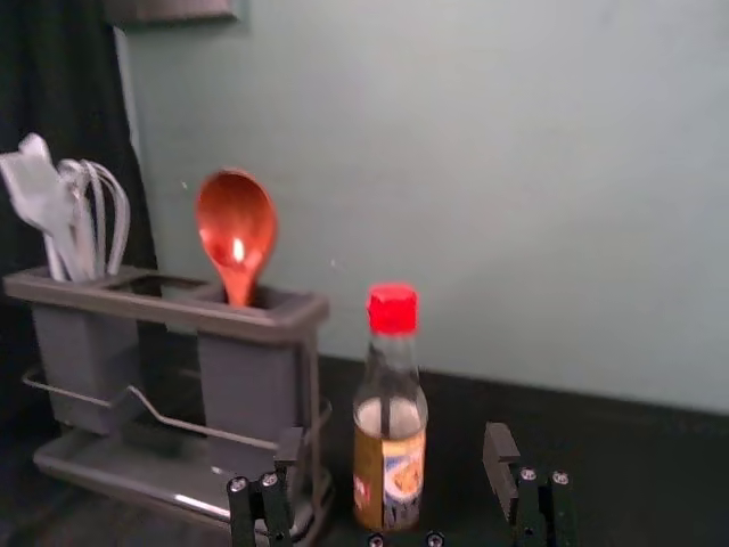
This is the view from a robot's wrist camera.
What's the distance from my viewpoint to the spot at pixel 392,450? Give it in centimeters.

27.4 cm

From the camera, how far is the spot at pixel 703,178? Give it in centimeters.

65.9 cm

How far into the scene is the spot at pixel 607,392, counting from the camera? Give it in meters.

0.785 m

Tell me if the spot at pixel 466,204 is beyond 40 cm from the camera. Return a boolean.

true

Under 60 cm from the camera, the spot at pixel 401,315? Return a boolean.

true

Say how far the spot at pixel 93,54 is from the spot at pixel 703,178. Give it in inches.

41.1 in

